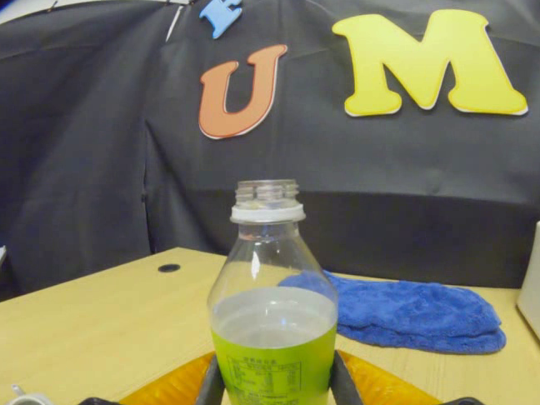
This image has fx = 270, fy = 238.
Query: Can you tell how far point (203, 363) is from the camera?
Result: 10.7 centimetres, roughly.
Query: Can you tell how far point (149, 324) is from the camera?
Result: 30.2 centimetres, roughly.
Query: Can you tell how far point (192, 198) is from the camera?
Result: 78.6 centimetres, roughly.
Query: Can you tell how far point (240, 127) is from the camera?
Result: 68.8 centimetres, roughly.
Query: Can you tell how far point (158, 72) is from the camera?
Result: 97.1 centimetres, roughly.
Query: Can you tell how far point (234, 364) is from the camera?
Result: 9.0 centimetres, roughly.
